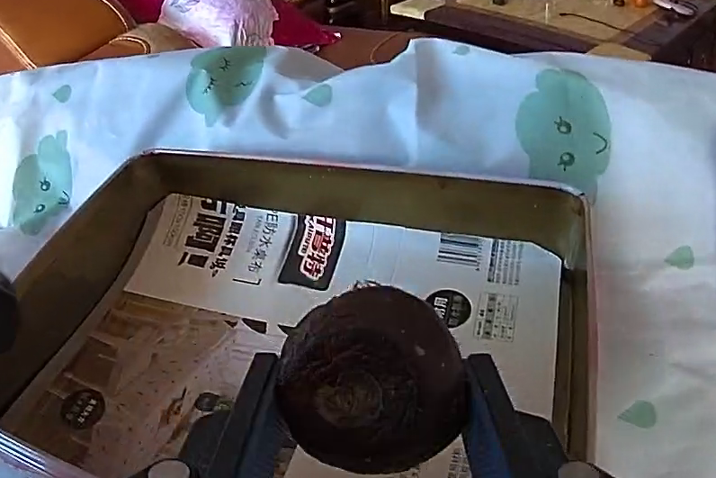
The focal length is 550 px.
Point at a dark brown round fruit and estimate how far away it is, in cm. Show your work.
Pixel: (371, 391)
Opposite edges: (288, 429), (454, 340)
Size in the image = √((454 − 288)² + (429 − 340)²) = 188 px
True size ≈ 3.8 cm
Depth = focal length × true size / size in the image = 550 × 3.8 / 188 = 11.1 cm
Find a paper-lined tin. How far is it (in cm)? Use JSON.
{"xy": [353, 173], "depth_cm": 22.2}
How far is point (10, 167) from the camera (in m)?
0.286
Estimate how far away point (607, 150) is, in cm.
22.9
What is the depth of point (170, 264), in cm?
24.5
